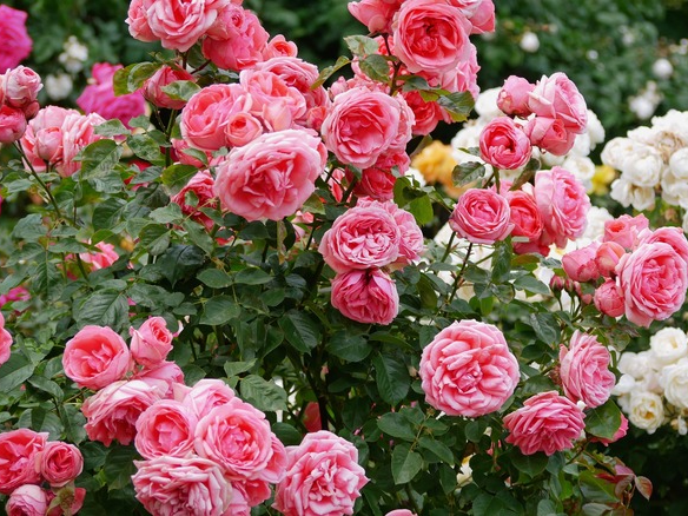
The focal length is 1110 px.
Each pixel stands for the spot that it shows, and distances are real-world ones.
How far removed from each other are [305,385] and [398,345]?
0.27m

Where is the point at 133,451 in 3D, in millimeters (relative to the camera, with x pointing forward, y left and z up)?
(1380, 258, -238)

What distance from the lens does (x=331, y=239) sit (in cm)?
144

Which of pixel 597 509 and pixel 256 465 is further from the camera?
pixel 597 509

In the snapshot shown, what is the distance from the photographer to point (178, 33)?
56.9 inches

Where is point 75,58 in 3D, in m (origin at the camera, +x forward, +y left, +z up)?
(4.07, 0.97, 0.72)

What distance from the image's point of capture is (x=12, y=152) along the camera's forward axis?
3.92 m

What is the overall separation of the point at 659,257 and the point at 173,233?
661 millimetres

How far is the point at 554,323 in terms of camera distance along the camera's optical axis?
1596mm

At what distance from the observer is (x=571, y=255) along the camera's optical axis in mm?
1573

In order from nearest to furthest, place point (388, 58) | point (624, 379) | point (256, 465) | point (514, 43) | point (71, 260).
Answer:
point (256, 465)
point (388, 58)
point (71, 260)
point (624, 379)
point (514, 43)

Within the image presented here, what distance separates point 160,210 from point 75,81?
3237 mm

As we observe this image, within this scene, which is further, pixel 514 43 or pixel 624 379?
pixel 514 43

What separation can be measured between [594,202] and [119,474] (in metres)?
2.51

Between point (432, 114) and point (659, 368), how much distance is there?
0.89m

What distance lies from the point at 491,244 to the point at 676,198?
0.84 metres

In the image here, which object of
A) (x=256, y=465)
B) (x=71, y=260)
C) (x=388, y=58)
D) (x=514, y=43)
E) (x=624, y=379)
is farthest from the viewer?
(x=514, y=43)

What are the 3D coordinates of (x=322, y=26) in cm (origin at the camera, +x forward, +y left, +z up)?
(532, 10, 110)

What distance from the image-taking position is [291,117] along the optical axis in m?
1.43

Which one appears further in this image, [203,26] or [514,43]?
[514,43]

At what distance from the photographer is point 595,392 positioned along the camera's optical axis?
4.84 ft

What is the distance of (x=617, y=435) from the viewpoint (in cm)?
164

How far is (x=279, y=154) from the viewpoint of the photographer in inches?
51.2
